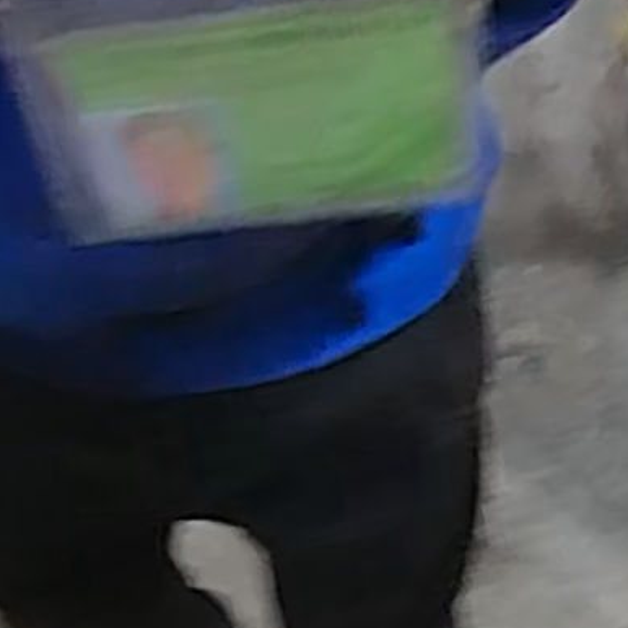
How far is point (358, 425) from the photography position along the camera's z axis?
0.66m

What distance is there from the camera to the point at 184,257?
452mm

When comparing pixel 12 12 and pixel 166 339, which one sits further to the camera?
pixel 166 339

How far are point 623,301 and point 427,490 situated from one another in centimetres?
102.5

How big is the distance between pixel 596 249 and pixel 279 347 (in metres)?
1.17

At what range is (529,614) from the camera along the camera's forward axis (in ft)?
4.45

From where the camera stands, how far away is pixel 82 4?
0.27 metres

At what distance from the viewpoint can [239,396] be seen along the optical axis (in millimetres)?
662

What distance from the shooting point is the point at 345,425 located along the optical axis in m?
0.66

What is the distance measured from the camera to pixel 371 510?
0.73 m

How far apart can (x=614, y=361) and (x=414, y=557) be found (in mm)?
953

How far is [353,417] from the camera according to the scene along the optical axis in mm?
654

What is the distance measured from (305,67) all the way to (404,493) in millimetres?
461

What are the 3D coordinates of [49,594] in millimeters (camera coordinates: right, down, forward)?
(-226, 240, 1075)

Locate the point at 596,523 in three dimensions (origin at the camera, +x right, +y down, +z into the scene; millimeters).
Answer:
(325, 240, 1441)

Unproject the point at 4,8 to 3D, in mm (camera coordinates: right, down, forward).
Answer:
(-63, -61, 265)

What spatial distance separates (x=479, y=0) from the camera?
269 mm

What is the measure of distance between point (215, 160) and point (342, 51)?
41mm
